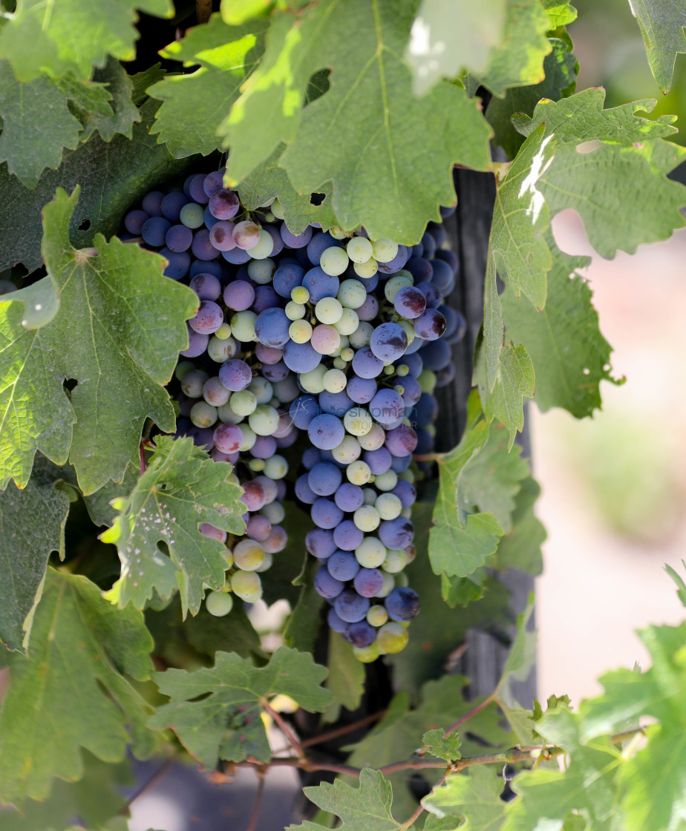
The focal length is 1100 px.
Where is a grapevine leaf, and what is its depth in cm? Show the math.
Pixel: (234, 703)
Edges: (151, 726), (326, 673)
Apparent size = sqrt((326 - 151)^2 + (726 - 673)^2) = 183 px
Physical size ≈ 9.0 cm
Depth = focal length * physical size / apparent size = 1100 * 9.0 / 183 = 54.1 cm
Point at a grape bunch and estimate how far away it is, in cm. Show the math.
Pixel: (311, 389)
Edges: (221, 171), (384, 652)
Apparent size = sqrt((384 - 221)^2 + (652 - 171)^2) = 508 px
Physical size ≈ 22.8 cm
Depth = focal length * physical size / apparent size = 1100 * 22.8 / 508 = 49.4 cm
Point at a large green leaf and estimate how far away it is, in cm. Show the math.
Pixel: (175, 527)
Edges: (140, 608), (200, 450)
Apparent size = sqrt((200 - 140)^2 + (608 - 450)^2) = 169 px
Physical size ≈ 7.0 cm
Depth = focal length * physical size / apparent size = 1100 * 7.0 / 169 = 45.6 cm
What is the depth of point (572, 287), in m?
0.529
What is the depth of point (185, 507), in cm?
46.0
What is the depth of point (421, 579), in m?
0.581
